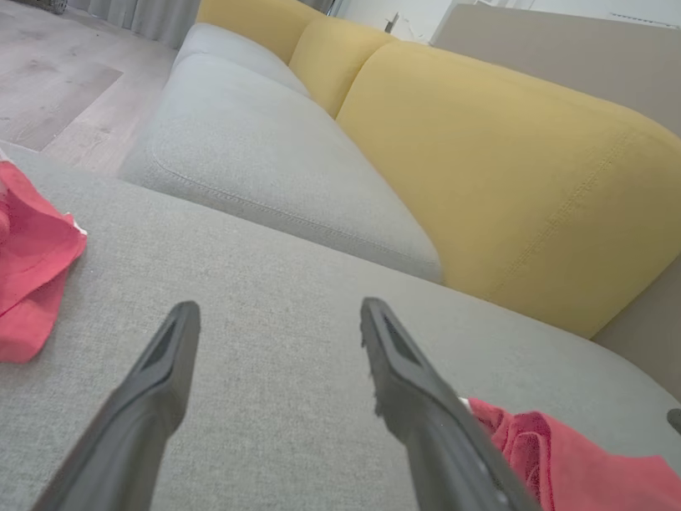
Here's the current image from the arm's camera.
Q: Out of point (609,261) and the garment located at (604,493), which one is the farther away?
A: point (609,261)
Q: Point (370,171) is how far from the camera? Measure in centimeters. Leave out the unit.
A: 98.7
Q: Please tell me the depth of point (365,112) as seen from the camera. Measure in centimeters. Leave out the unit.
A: 138.1
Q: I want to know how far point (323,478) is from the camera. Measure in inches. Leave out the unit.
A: 8.1
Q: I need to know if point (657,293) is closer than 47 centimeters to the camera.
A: No.
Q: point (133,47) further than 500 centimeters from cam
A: No.
